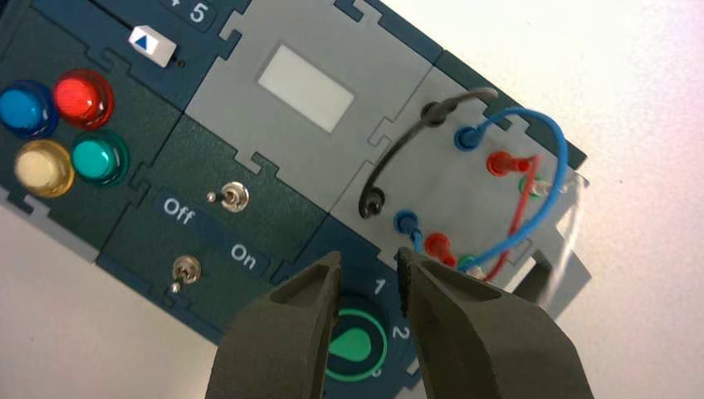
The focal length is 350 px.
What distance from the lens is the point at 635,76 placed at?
0.264m

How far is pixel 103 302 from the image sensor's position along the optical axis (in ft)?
1.013

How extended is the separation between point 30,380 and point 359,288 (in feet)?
1.127

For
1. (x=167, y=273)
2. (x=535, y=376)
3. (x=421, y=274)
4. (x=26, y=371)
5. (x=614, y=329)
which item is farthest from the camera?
(x=26, y=371)

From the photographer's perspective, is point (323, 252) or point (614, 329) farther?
point (614, 329)

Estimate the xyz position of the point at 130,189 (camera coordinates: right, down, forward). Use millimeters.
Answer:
(-125, -7, 203)

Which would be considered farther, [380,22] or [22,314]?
[22,314]

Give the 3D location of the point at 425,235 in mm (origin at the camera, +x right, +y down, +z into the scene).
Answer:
(45, 19, 201)

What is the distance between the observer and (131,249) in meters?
0.209

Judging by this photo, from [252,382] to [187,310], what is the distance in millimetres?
169

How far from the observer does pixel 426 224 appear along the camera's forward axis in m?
0.200

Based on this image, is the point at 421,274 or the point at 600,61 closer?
the point at 421,274

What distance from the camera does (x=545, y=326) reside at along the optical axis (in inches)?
2.97

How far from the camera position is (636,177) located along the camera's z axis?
0.905ft

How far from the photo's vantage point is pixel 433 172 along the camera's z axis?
0.196 m

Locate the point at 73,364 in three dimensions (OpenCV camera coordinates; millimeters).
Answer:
(-251, 150, 321)

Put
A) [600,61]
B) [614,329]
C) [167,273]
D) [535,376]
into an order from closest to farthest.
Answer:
1. [535,376]
2. [167,273]
3. [600,61]
4. [614,329]

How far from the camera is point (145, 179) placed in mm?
202

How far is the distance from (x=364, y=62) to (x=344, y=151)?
0.159 feet

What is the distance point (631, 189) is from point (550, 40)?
0.440 ft

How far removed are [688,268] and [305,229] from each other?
315mm

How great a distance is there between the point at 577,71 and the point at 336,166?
20.7 cm

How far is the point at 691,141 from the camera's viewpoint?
0.270 m
